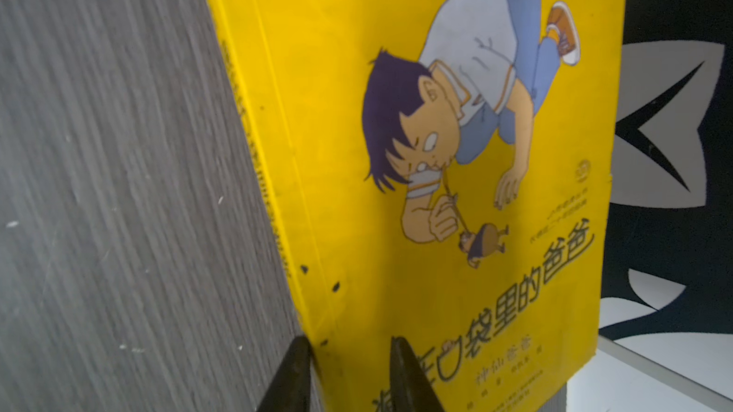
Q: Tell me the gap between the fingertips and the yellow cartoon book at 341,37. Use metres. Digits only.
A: 0.085
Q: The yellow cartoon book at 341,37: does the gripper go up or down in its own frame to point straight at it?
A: up
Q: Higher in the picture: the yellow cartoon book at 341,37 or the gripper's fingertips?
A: the yellow cartoon book at 341,37
